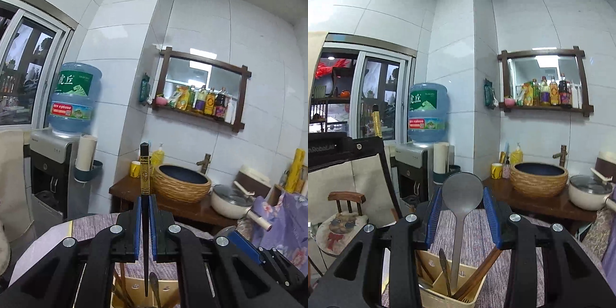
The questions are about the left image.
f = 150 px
Find the depth of the spot at (228, 177). Measure in cm. Roughly is fine. -> The spot at (228, 177) sits about 113 cm away.
What's the straight distance from the spot at (228, 177) over to the spot at (187, 247)? Measure in cm. Roughly is fine. -> I'd say 123 cm.
How far is the spot at (187, 247) from me, looking through this camera? Measure in cm. Roughly is fine. -> 6 cm from the camera.
Taking 200 cm as the threshold, is the spot at (53, 78) beyond it from the camera? -> No
How far does the spot at (225, 54) lie from the point of view of this shot? Measure in cm. Roughly is fine. -> That's 100 cm.
Find the distance between the spot at (190, 268) and the camera. Measure in cm. Roughly is fine. -> Its depth is about 5 cm.
